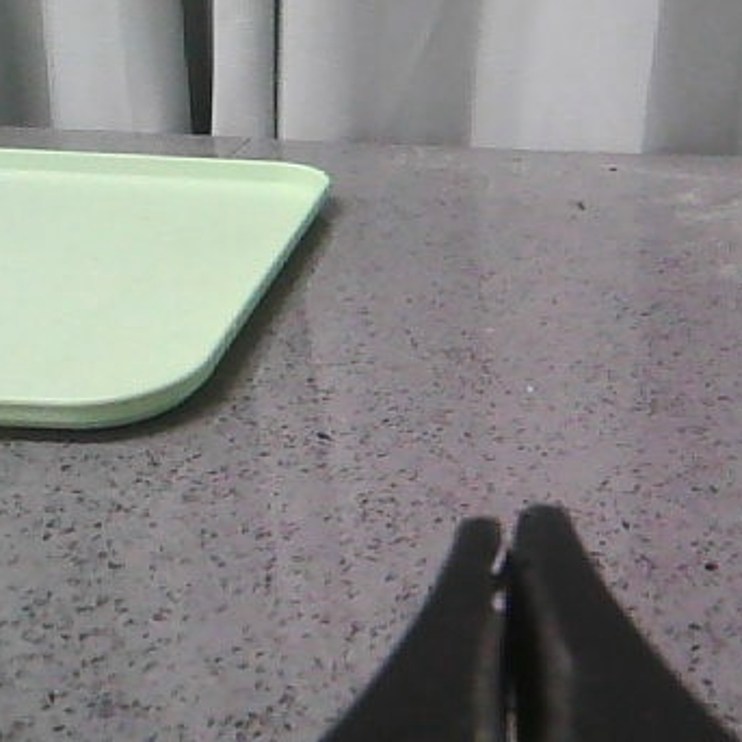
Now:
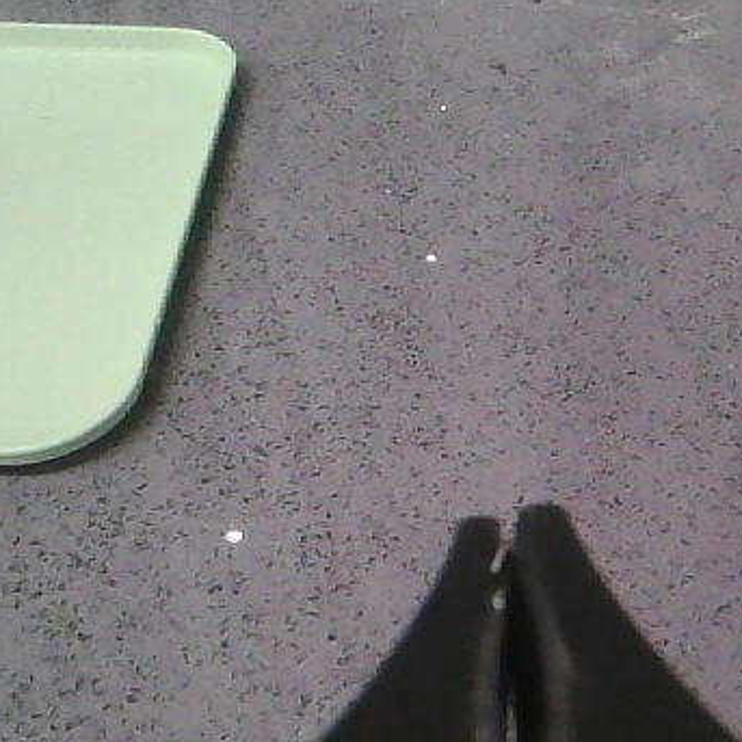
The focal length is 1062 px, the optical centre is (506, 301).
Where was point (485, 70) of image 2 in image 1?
[564, 206]
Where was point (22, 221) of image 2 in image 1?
[109, 277]
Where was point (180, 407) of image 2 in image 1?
[245, 403]
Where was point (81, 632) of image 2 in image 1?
[111, 561]
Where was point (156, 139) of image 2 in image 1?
[246, 234]
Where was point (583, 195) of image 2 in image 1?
[662, 282]
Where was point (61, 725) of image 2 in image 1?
[74, 635]
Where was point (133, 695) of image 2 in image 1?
[160, 614]
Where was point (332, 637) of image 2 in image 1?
[390, 578]
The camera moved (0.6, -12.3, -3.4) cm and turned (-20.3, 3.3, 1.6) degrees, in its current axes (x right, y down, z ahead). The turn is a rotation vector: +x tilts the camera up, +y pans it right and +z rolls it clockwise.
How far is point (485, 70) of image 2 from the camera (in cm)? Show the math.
In image 1: (564, 206)
Lens distortion: small
Corrected for the turn = (564, 206) rotated by (20.3, -3.3, -1.6) degrees = (496, -204)
Parallax in y = -204 - 70 = -274 px
Pixels from centre = -204 - 301 = -505 px
Depth = (focal length * move down - pixels from centre * move ahead) / parallax = (1062 * (-12.3) - (-505) * (-3.4)) / (-274) = (-13062.6 - 1717) / (-274) = -14779.6 / (-274) = 53.9 cm
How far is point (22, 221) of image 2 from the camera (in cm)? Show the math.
In image 1: (109, 277)
Lens distortion: small
Corrected for the turn = (109, 277) rotated by (20.3, -3.3, -1.6) degrees = (-2, -111)
Parallax in y = -111 - 221 = -332 px
Pixels from centre = -111 - 301 = -412 px
Depth = (focal length * move down - pixels from centre * move ahead) / parallax = (1062 * (-12.3) - (-412) * (-3.4)) / (-332) = (-13062.6 - 1400.8) / (-332) = -14463.4 / (-332) = 43.6 cm
